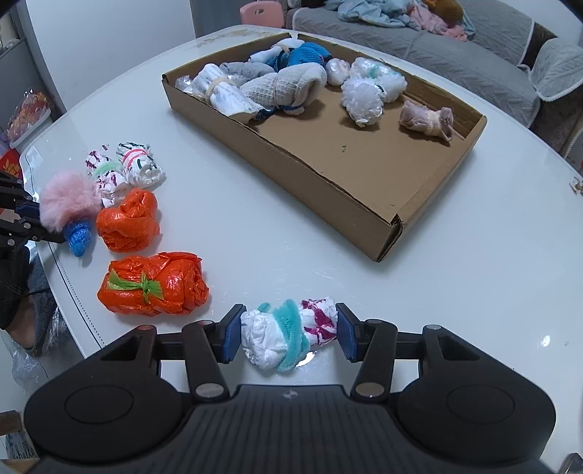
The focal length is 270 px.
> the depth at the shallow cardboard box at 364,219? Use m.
0.148 metres, roughly.
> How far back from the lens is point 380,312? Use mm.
About 159 millimetres from the camera.
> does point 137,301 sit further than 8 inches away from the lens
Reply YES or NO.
NO
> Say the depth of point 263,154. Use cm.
18.7 centimetres.
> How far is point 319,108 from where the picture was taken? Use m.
About 0.260 metres.
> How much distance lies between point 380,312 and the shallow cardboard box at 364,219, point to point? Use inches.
That's roughly 2.3 inches.
